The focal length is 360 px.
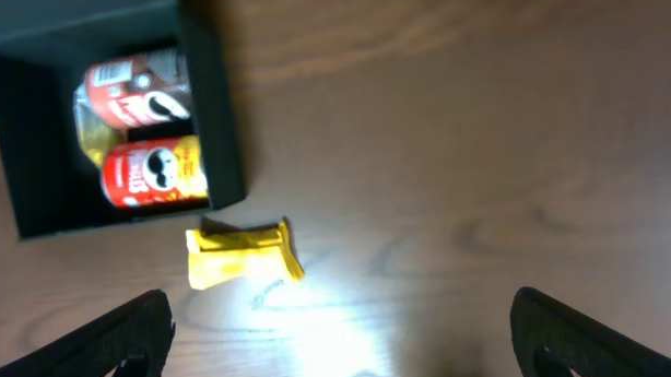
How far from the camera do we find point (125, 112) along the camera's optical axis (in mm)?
324

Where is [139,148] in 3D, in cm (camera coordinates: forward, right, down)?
(32.9, -18.3, -3.8)

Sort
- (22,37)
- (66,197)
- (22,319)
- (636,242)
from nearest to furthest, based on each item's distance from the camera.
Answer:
(22,37), (636,242), (66,197), (22,319)

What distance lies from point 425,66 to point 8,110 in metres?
0.405

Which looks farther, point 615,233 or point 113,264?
point 113,264

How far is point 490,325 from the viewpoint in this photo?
376mm

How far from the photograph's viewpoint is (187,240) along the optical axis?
0.398m

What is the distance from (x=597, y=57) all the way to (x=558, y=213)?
0.155 meters

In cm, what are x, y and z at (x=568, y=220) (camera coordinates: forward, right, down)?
(35.6, 23.6, 3.2)

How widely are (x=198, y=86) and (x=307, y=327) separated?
27.4 cm

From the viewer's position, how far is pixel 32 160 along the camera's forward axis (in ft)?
1.158

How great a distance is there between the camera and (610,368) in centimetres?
6.2

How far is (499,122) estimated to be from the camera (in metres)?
0.353

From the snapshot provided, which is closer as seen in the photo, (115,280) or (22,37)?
(22,37)

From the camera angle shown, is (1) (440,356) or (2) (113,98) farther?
(1) (440,356)

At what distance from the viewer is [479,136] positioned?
35.6cm

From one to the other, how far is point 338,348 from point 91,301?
0.976ft

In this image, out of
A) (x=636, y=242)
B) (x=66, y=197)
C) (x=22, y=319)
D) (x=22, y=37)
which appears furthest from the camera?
(x=22, y=319)

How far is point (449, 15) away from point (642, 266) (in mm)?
317

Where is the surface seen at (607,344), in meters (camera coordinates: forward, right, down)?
(0.063, 0.049, 0.028)

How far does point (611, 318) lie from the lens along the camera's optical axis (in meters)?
0.363

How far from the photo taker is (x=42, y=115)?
0.368 meters

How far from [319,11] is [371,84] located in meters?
0.091
